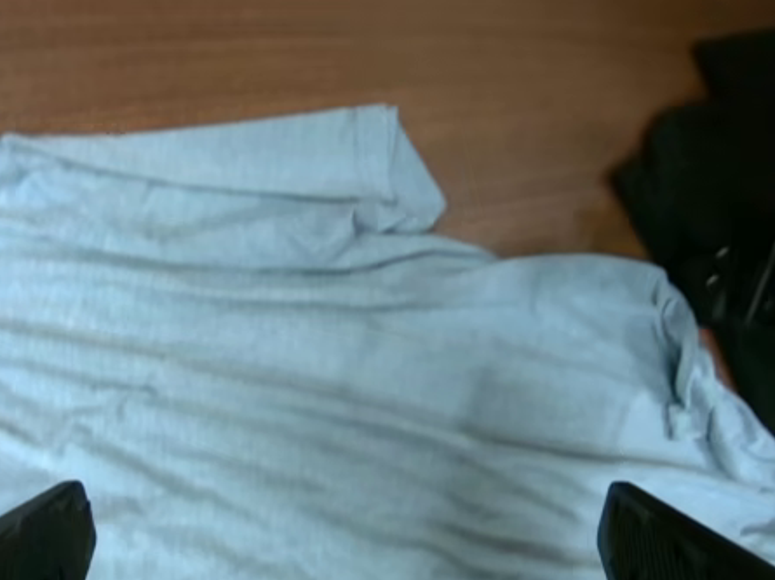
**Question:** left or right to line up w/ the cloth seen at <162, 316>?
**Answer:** left

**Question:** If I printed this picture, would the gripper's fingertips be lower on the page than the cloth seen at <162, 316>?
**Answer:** yes

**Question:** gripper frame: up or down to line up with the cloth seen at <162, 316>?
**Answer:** down

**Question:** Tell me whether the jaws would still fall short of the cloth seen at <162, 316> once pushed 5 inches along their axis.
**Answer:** yes

